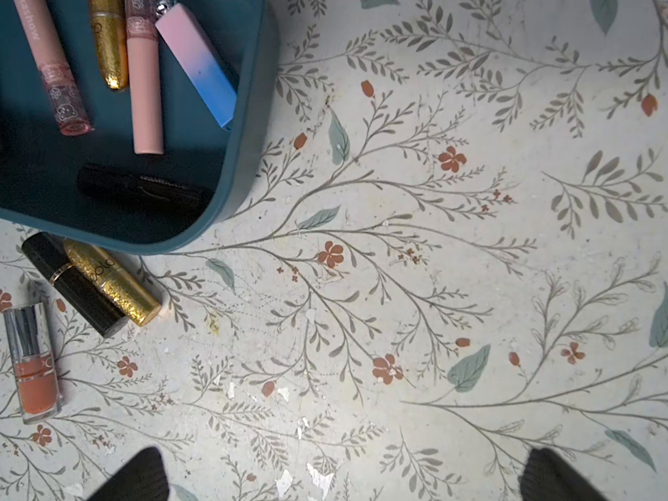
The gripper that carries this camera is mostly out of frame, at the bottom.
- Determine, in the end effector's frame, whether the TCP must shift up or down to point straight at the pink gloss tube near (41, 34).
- up
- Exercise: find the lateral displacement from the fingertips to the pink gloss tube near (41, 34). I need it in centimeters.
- 19.2 cm left
